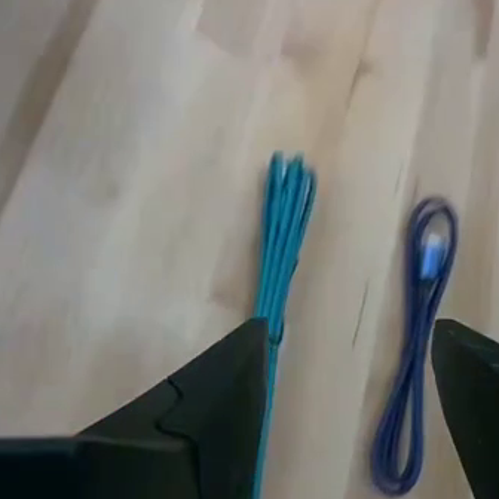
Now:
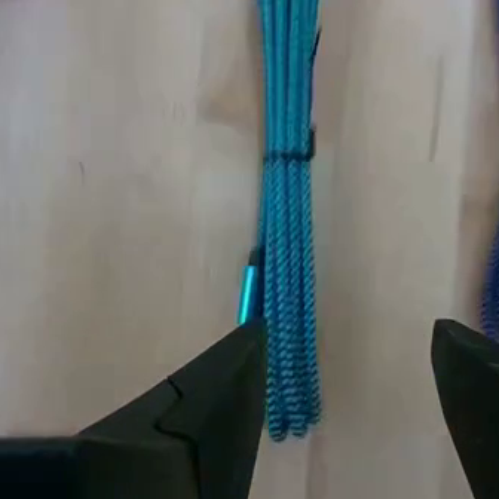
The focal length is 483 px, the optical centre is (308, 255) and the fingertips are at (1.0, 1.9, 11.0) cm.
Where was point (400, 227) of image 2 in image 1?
[326, 395]
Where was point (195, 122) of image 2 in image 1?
[207, 300]
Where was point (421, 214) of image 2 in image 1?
[340, 387]
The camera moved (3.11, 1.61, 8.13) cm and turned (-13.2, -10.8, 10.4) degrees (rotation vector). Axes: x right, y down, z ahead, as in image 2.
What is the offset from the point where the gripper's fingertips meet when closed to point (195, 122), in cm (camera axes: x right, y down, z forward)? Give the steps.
In image 1: (207, 300)
Lens distortion: small
Corrected for the turn = (207, 300) rotated by (13.2, 10.8, -10.4) degrees = (299, 198)
Shift in x = 299 - 195 = 104 px
Pixels from centre = 299 - 308 = -9 px
Depth = (focal length × move right - pixels from centre × move ahead) / shift = (483 × 3.11 - (-9) × 8.13) / 104 = (1502.13 - (-73.17)) / 104 = 1575.3 / 104 = 15.1 cm
Right of the camera = (x - centre x) × depth / focal length = (195 - 308) × 15.1 / 483 = -3.5 cm
Down from the camera = (y - centre y) × depth / focal length = (122 - 255) × 15.1 / 483 = -4.2 cm
Offset = (right, down, depth) - fingertips = (-3.5, -4.2, 15.1) - (1.0, 1.9, 11.0) = (-4.5, -6.1, 4.1) cm
Would closing now pinch that exact spot? no
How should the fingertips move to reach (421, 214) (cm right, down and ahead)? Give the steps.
In image 1: (340, 387)
Lens distortion: small
Corrected for the turn = (340, 387) rotated by (13.2, 10.8, -10.4) degrees = (444, 259)
Shift in y = 259 - 214 = 45 px
Pixels from centre = 259 - 255 = 4 px
Depth = (focal length × move down - pixels from centre × move ahead) / shift = (483 × 1.61 - 4 × 8.13) / 45 = (777.63 - 32.52) / 45 = 745.11 / 45 = 16.6 cm
Right of the camera = (x - centre x) × depth / focal length = (421 - 308) × 16.6 / 483 = 3.9 cm
Down from the camera = (y - centre y) × depth / focal length = (214 - 255) × 16.6 / 483 = -1.4 cm
Offset = (right, down, depth) - fingertips = (3.9, -1.4, 16.6) - (1.0, 1.9, 11.0) = (2.9, -3.3, 5.6) cm
Would closing now pinch that exact spot? no
